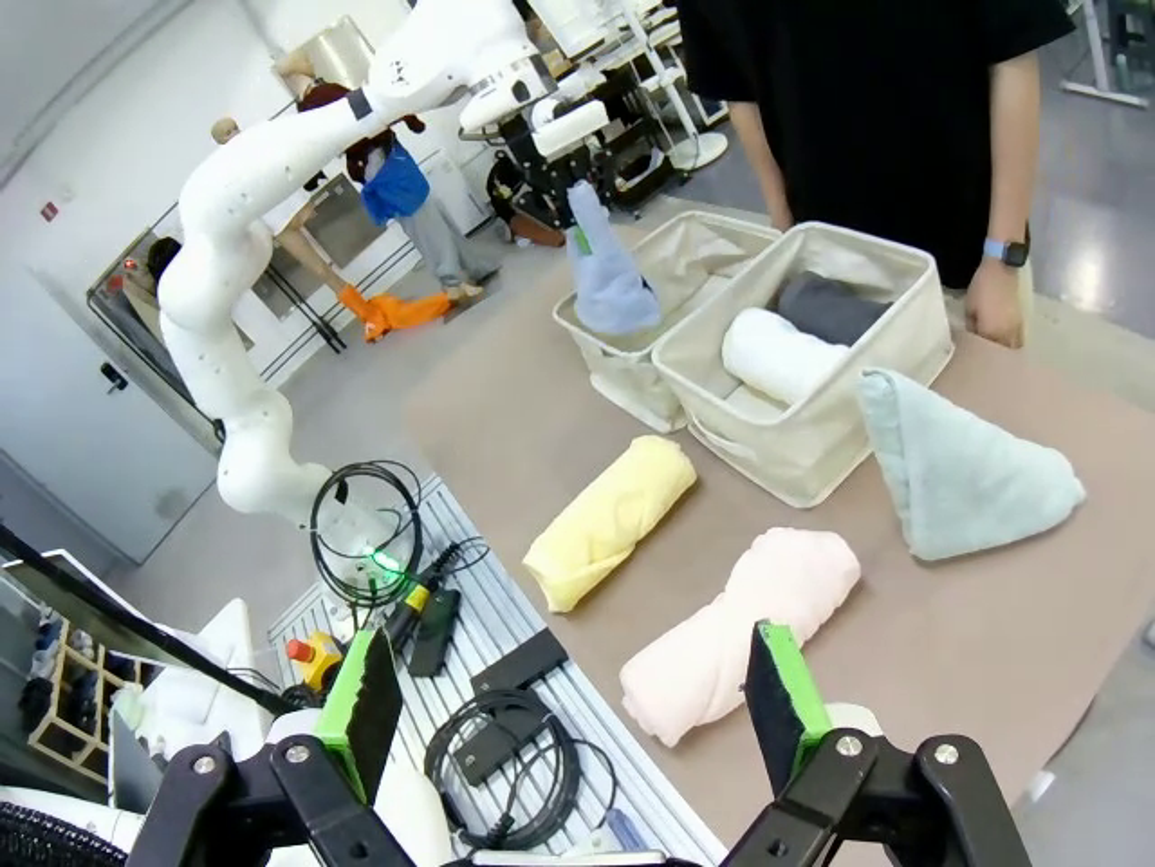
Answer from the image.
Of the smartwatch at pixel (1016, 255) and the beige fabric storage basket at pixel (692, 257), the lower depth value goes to the smartwatch.
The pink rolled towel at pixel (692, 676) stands 0.08 m high.
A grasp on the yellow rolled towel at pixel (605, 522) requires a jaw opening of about 0.09 m.
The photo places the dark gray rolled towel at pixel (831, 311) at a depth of 0.72 m.
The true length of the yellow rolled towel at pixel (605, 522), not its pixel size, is 0.21 m.
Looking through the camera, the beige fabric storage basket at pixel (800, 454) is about 0.60 m away.
